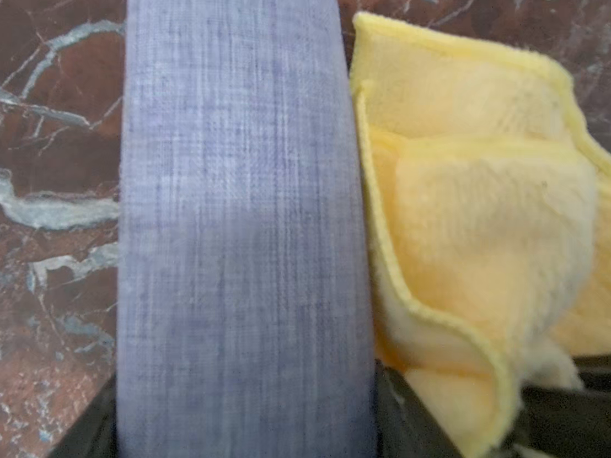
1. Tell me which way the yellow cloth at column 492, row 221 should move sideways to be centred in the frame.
left
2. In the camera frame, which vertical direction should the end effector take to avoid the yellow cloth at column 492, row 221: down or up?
down
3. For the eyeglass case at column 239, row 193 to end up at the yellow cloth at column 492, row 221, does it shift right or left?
right
